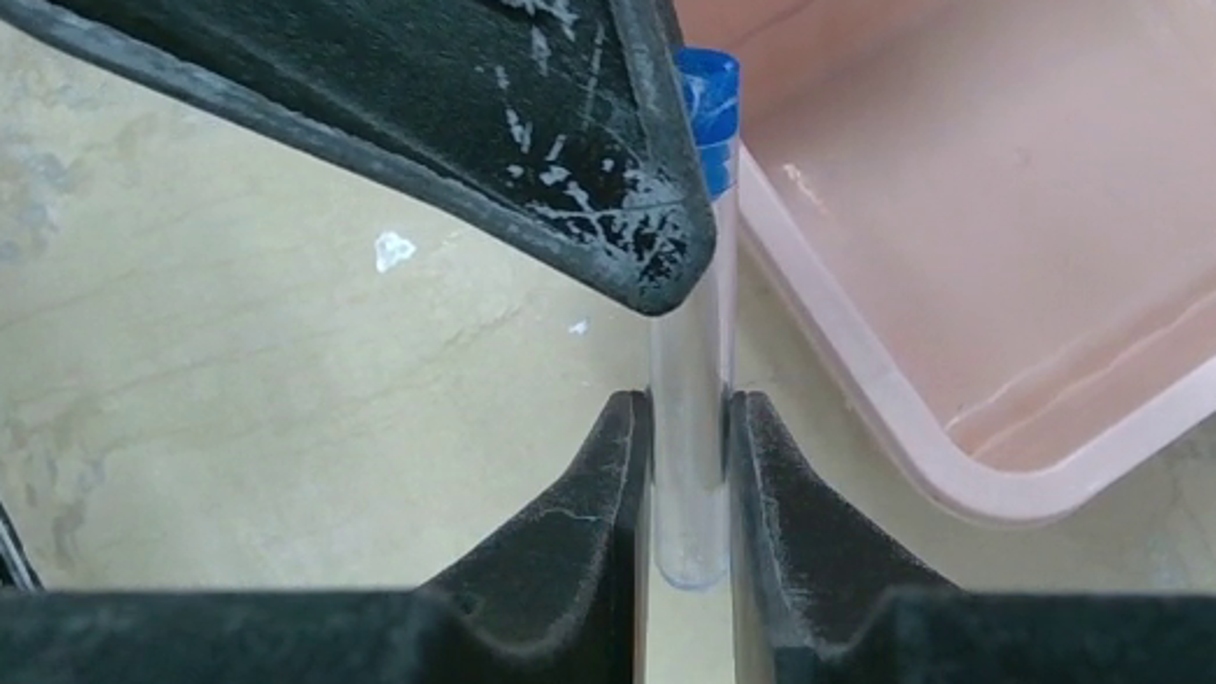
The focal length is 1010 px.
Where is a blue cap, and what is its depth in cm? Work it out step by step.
Location: (707, 68)
Endpoints: (707, 50), (707, 189)
Span in the image = 189 - 50 = 139 px
Real span ~ 1.6 cm
Depth = focal length * real span / span in the image = 1010 * 1.6 / 139 = 11.6 cm
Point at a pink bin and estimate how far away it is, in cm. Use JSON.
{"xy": [1186, 5], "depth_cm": 43.6}
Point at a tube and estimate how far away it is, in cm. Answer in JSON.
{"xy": [694, 336], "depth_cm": 13.9}
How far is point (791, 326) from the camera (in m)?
0.41
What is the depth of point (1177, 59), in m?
0.43
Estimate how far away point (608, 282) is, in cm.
11.5
